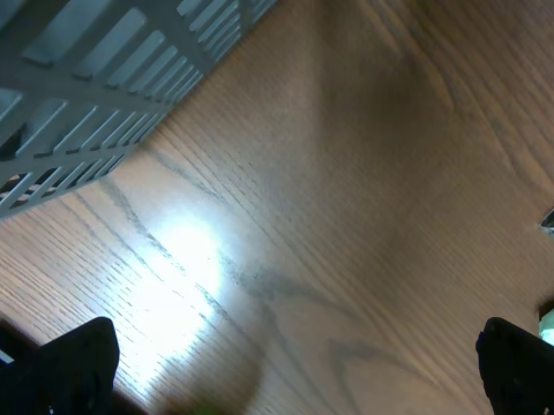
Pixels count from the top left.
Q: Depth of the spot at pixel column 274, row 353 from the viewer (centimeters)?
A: From the viewpoint of this photo, the spot at pixel column 274, row 353 is 32.6 cm away.
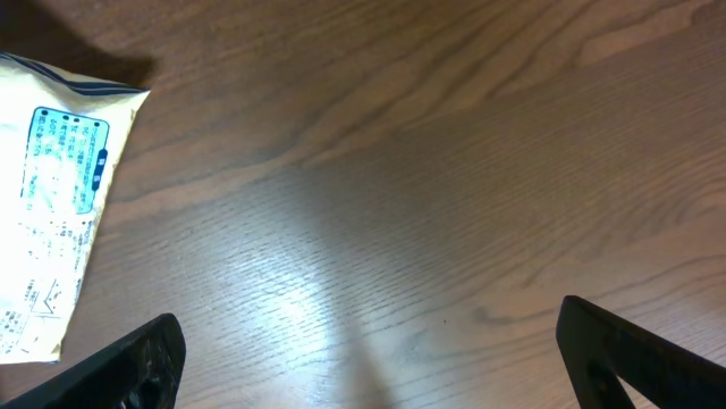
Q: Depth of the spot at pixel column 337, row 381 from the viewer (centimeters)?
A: From the viewpoint of this photo, the spot at pixel column 337, row 381 is 33.5 cm away.
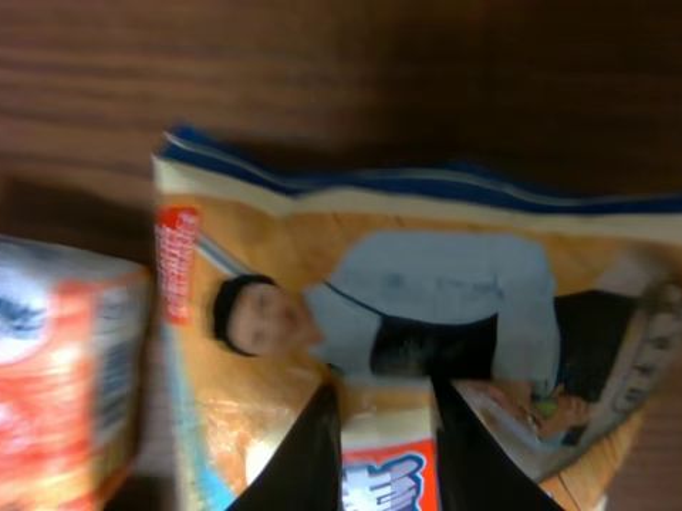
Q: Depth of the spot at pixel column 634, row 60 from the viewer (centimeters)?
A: From the viewpoint of this photo, the spot at pixel column 634, row 60 is 11.2 cm away.
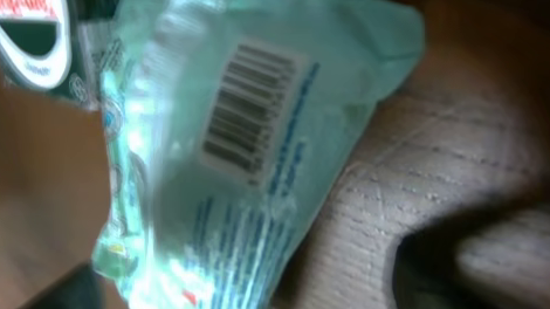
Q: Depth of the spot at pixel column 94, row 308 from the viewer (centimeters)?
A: From the viewpoint of this photo, the spot at pixel column 94, row 308 is 8.5 cm away.
